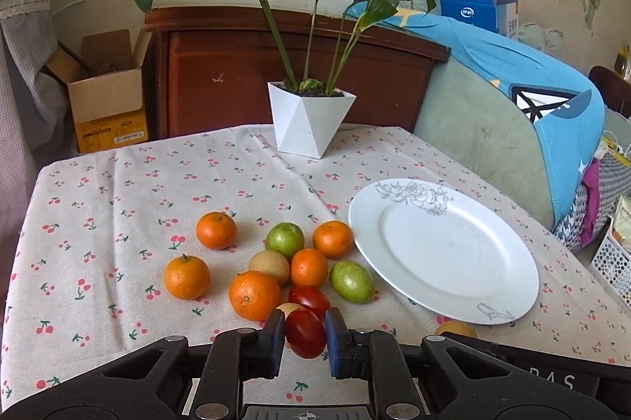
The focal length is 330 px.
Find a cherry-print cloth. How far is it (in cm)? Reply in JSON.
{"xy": [133, 199], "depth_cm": 27.4}
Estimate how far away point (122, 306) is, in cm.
18.9
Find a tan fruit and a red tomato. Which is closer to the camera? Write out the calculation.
Tan fruit: pixel (269, 267), depth ≈ 21.4 cm
Red tomato: pixel (305, 334), depth ≈ 13.6 cm
Compare the depths: 13.6 < 21.4
Answer: red tomato
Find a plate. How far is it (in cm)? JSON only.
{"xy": [443, 249], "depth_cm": 28.9}
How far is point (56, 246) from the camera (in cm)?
21.0
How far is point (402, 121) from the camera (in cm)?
55.6
